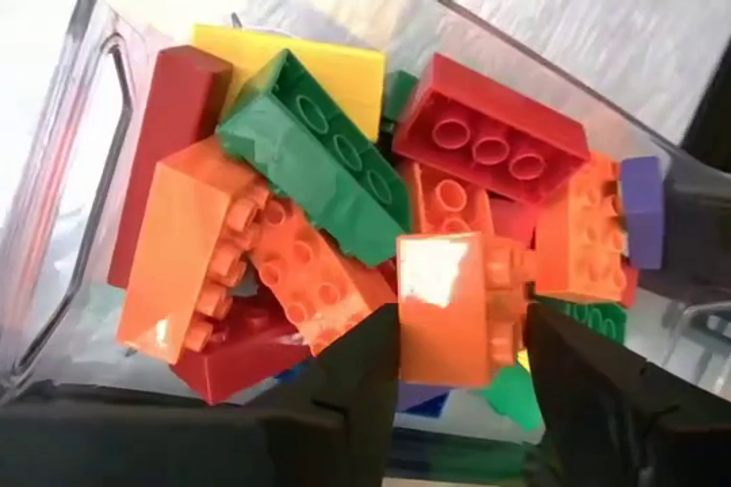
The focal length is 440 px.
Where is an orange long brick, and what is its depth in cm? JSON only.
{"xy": [578, 232], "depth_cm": 17.5}
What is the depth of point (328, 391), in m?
0.06
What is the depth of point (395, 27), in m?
0.20
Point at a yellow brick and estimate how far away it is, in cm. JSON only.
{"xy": [347, 68], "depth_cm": 14.3}
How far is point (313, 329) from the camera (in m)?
0.16
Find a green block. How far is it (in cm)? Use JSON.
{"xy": [287, 129], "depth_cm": 11.6}
